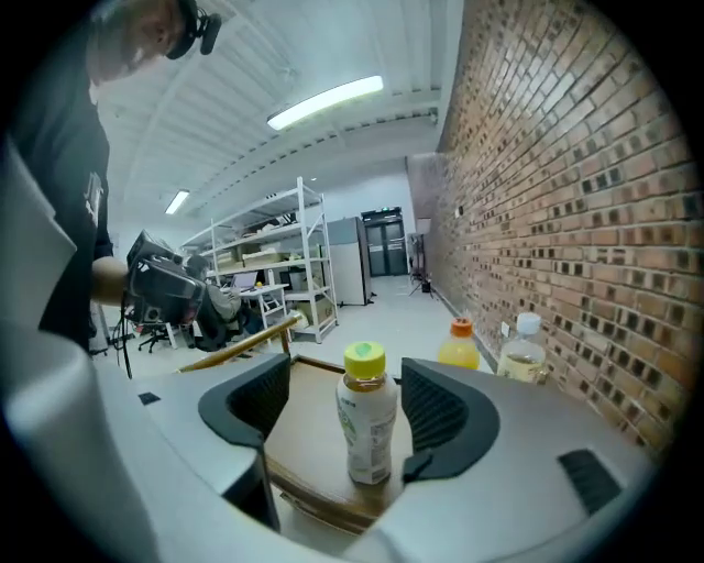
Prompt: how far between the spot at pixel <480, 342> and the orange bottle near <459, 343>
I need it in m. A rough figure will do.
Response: 1.6m.

